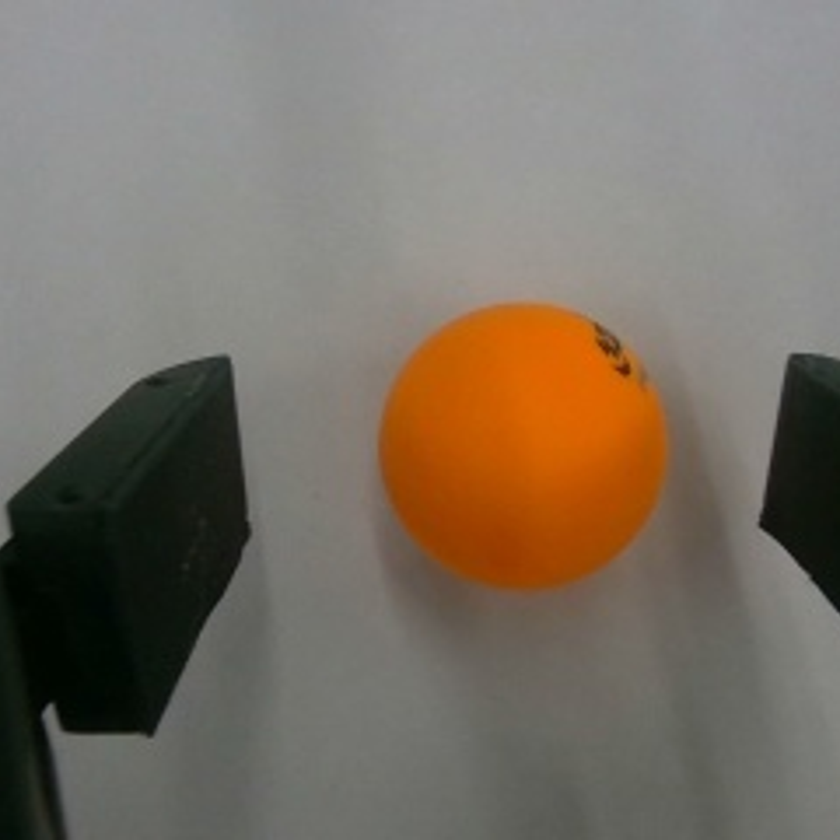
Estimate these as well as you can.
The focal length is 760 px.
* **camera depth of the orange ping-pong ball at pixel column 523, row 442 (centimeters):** 9.2
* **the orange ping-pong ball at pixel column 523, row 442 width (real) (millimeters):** 38
